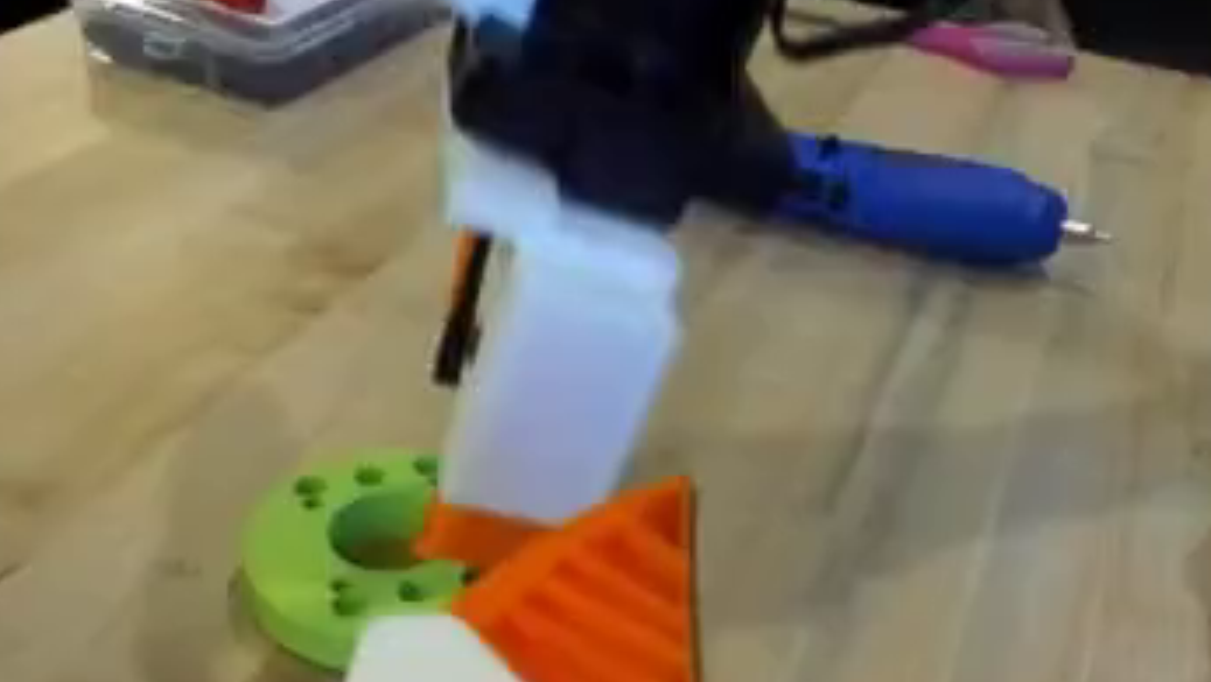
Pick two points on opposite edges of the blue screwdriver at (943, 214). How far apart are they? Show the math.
Real size ≈ 4.5 cm
Opposite edges: (936, 256), (953, 159)
Apparent size = √((953 - 936)² + (256 - 159)²) = 98 px
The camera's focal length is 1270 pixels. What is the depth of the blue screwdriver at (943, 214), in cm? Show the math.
Distance from the camera = focal length × real size / apparent size = 1270 × 4.5 / 98 = 58.3 cm
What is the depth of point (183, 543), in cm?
40.7
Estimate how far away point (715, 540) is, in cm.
43.6
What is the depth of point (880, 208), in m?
0.600
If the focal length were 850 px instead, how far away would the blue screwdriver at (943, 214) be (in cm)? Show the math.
Distance from the camera = focal length × real size / apparent size = 850 × 4.5 / 98 = 39.0 cm
